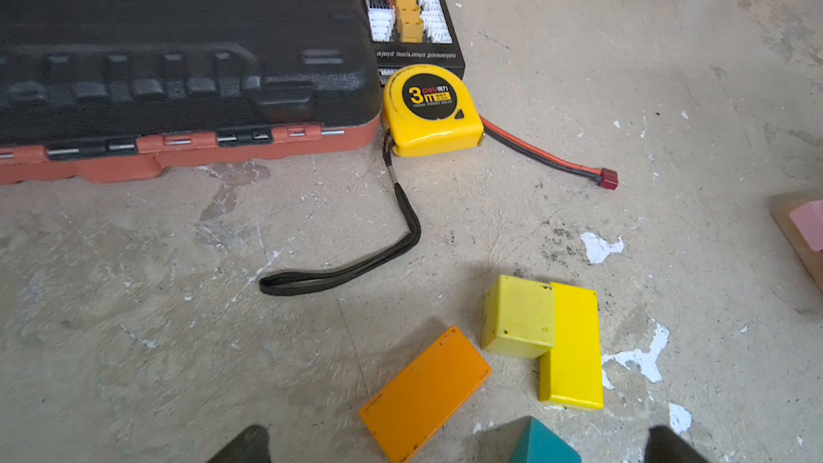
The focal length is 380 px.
(1) Which way must the yellow brick at pixel <571, 345> move to reach the black case at pixel <122, 17>, left or right?
Solution: left
(2) Would a finger opening of 5 cm be too small for the orange brick at pixel <424, 395>? Answer yes or no.
Solution: no
(3) right or left: where does the black case at pixel <122, 17> have to go to get to the tape measure?
Solution: right
(4) In the camera view, which way is the orange brick at pixel <424, 395> from the yellow brick at pixel <571, 345>: left or right?
Solution: left
(5) In the image, going from the black case at pixel <122, 17> to the tape measure, is the direction up or down?
Solution: down
(6) In the image, going from the tape measure to the orange brick at pixel <424, 395>, is the direction up or down?
Solution: down
